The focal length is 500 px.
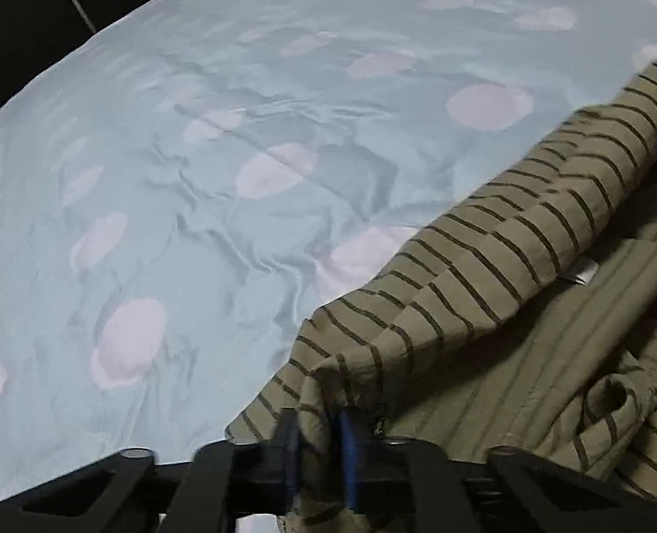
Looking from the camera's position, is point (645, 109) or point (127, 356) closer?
point (645, 109)

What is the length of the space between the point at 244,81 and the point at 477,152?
0.331 metres

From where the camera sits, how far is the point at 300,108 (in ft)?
1.498

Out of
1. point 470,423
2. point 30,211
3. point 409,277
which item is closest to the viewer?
point 470,423

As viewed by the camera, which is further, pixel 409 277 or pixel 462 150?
pixel 462 150

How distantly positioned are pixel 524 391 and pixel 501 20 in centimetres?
43.8

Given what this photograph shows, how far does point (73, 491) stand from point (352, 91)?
43.2 cm

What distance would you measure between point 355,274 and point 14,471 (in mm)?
284

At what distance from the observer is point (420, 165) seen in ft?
1.124

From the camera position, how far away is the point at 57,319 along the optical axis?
38.1 cm

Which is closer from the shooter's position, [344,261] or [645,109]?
[645,109]

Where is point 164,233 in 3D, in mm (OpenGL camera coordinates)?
(-137, 29, -398)

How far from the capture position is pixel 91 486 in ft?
0.243

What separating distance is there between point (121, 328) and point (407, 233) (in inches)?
8.45

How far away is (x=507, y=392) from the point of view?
175 mm

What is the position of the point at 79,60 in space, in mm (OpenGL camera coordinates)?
(-644, 545, -1094)

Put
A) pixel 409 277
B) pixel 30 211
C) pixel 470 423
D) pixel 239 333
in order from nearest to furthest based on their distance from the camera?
pixel 470 423 → pixel 409 277 → pixel 239 333 → pixel 30 211

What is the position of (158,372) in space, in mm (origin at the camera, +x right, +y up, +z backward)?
(-109, -67, -300)

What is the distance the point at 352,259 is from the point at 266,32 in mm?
489

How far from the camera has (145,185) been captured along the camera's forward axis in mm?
466

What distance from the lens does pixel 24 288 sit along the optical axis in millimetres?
438

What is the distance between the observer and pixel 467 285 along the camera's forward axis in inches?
7.16

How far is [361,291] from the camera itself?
0.242 m
